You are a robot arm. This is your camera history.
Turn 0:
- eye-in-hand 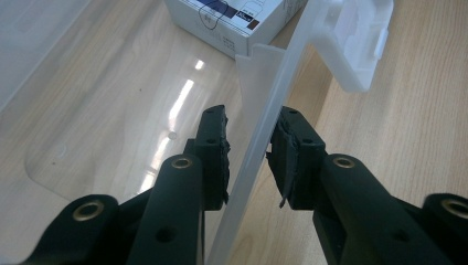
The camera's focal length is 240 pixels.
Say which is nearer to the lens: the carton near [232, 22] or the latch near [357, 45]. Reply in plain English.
Checking the carton near [232, 22] against the latch near [357, 45], the one with less depth is the latch.
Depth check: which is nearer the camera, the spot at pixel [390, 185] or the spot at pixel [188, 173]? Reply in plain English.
Depth-wise, of the spot at pixel [390, 185] and the spot at pixel [188, 173], the nearer is the spot at pixel [188, 173].
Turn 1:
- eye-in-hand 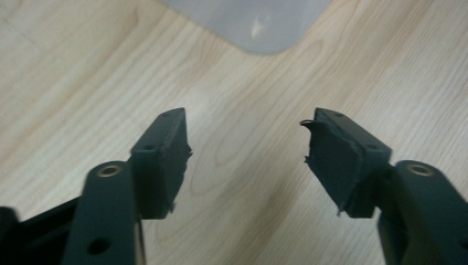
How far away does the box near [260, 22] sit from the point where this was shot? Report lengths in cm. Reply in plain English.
From the viewpoint of this photo, the box near [260, 22] is 17 centimeters away.
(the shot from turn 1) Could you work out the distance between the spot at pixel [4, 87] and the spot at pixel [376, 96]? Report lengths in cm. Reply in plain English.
In the real scene, the spot at pixel [4, 87] and the spot at pixel [376, 96] are separated by 25 centimeters, point to point.
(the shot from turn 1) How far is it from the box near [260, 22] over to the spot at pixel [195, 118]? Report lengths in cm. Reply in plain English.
Going straight from the box near [260, 22] to the spot at pixel [195, 118] covers 8 centimeters.
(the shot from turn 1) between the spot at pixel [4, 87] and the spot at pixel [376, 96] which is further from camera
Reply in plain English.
As for the spot at pixel [4, 87] and the spot at pixel [376, 96], the farther away is the spot at pixel [4, 87].
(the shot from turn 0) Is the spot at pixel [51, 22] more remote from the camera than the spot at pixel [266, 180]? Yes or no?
Yes.
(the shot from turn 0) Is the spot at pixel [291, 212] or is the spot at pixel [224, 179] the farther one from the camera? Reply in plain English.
Depth comparison of the spot at pixel [291, 212] and the spot at pixel [224, 179]: the farther is the spot at pixel [291, 212].
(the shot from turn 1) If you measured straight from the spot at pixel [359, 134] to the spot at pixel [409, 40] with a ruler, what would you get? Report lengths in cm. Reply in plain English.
The real-world distance between the spot at pixel [359, 134] and the spot at pixel [409, 40] is approximately 11 centimeters.
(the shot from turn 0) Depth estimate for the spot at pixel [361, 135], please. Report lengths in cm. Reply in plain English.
From the lens, the spot at pixel [361, 135] is about 17 centimeters away.
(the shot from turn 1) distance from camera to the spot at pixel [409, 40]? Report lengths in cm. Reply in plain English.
The depth of the spot at pixel [409, 40] is 15 centimeters.
